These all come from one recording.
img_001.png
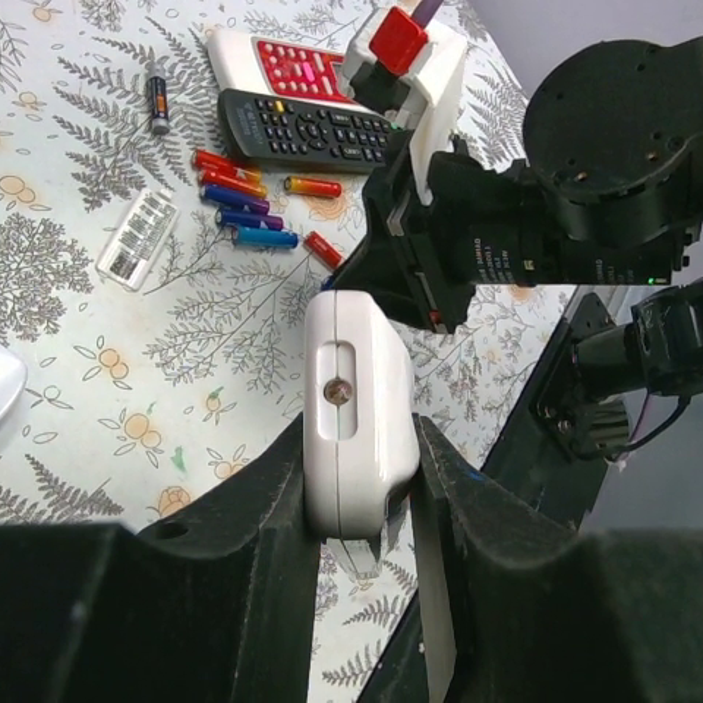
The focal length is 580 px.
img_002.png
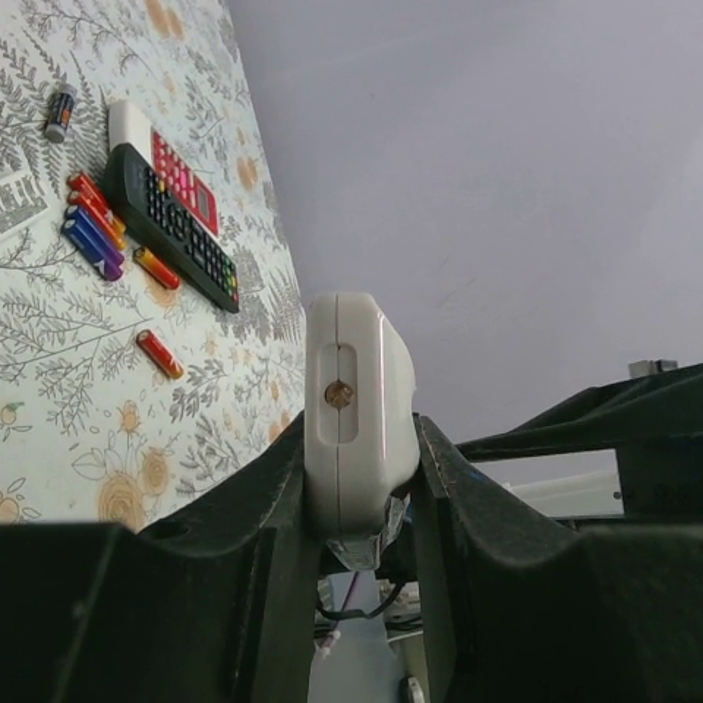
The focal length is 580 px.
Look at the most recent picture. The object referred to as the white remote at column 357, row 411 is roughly 5 cm long.
